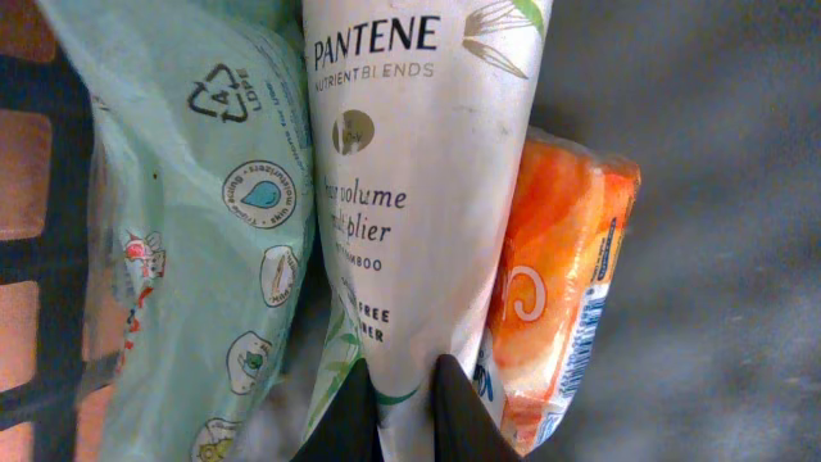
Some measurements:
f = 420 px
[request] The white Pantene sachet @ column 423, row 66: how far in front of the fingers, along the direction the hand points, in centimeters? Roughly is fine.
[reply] About 1 centimeter.
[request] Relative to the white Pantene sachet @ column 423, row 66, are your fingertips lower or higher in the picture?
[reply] The fingertips are lower in the picture.
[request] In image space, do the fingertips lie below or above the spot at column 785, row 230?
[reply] In the frame, the fingertips are below the spot at column 785, row 230.
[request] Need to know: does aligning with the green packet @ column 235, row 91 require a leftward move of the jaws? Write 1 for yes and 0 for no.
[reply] 1
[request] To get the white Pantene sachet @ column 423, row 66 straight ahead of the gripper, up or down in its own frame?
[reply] It's up.
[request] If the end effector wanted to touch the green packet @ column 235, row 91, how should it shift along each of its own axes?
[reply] Shift 0.039 m to the left, 0.060 m up and 0.025 m forward.
